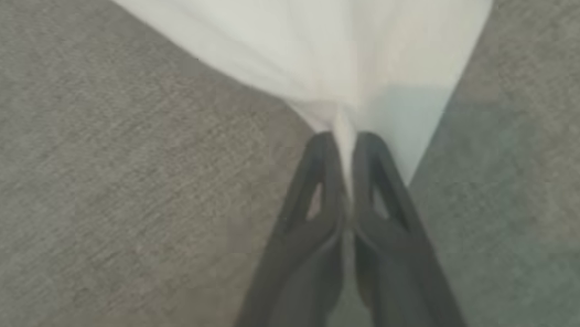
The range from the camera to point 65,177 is 13.4 cm.
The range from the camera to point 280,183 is 12.3 cm.
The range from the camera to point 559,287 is 11.3 cm.
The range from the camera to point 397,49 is 11.3 cm.
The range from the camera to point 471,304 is 11.6 cm.
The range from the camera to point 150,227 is 12.9 cm.
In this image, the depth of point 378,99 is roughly 11.3 cm.
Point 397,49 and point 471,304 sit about 5.7 cm from each other.
